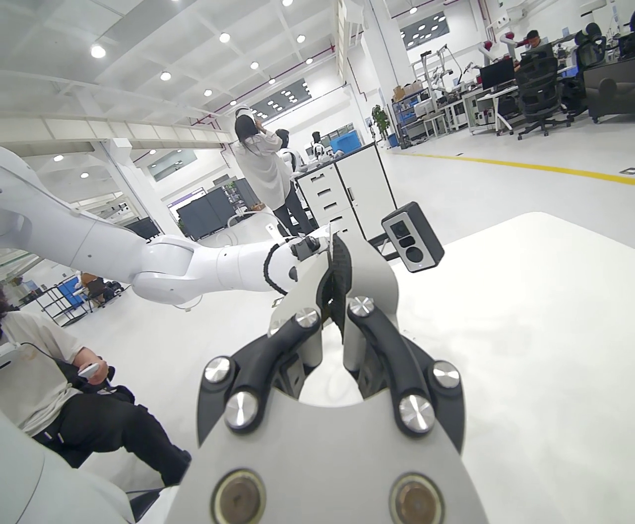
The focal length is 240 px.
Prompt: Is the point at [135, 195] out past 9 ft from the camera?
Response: Yep

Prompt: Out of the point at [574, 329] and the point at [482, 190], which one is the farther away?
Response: The point at [482, 190]

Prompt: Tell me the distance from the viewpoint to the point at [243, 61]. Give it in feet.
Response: 16.2 ft

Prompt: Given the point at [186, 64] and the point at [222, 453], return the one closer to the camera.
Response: The point at [222, 453]

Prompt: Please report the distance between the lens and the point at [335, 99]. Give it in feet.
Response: 19.4 ft

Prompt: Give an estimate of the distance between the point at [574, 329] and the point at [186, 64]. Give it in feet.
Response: 20.0 ft

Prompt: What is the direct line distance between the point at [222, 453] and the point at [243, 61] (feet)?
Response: 21.7 ft

